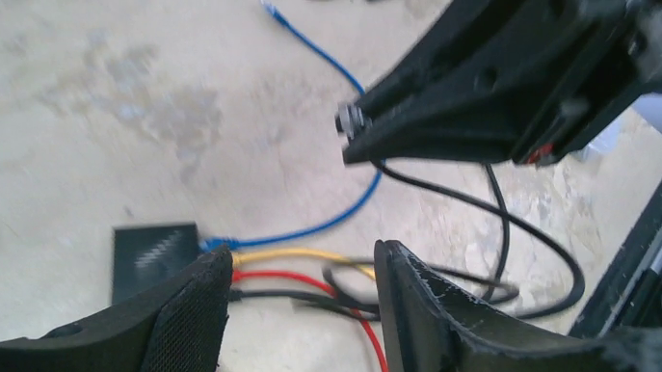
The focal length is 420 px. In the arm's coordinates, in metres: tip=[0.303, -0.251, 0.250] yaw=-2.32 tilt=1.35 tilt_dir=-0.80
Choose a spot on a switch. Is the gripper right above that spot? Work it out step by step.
Switch: at (153, 256)
Spot straight below the gripper: (263, 339)
Gap right in the picture ≈ -0.094 m
Gap up in the picture ≈ 0.056 m
Picture right, in the arm's axes = (cos(yaw), sin(yaw)) = (cos(-2.32), sin(-2.32)) = (-0.681, -0.732)
Picture up, in the arm's axes = (-sin(yaw), cos(yaw)) = (0.732, -0.681)
Move = gap right × picture right + gap up × picture up = -0.094 × (-0.681, -0.732) + 0.056 × (0.732, -0.681) = (0.105, 0.031) m
Goal = tip + move = (0.303, -0.251) + (0.105, 0.031) = (0.408, -0.220) m
Length of the move = √(0.105² + 0.031²) = 0.109 m
Lined up (within 0.02 m)? 0.109 ≥ 0.02, so no
